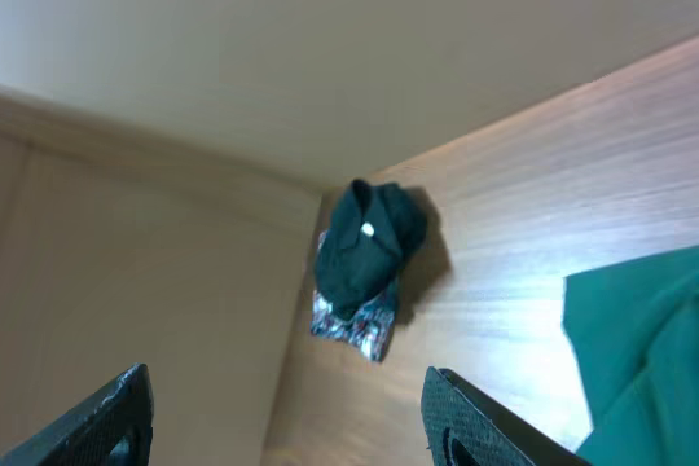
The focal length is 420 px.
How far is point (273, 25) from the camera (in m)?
0.47
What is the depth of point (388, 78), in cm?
51.9
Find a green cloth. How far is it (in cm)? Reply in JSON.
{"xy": [640, 311], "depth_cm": 31.0}
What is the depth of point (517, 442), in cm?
6.1
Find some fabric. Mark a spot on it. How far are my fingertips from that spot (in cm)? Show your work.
Where the fingertips would meet: pixel (296, 386), depth ≈ 9.5 cm
Fabric: pixel (377, 219), depth ≈ 62.1 cm
Ahead = object depth - fingertip depth = 62.1 - 9.5 = 52.6 cm
Right of the fingertips ≈ 11.8 cm
Down from the fingertips ≈ -5.3 cm
Total distance = √(ahead² + right² + down²) = √(52.6² + 11.8² + (-5.3)²) = 54.2 cm
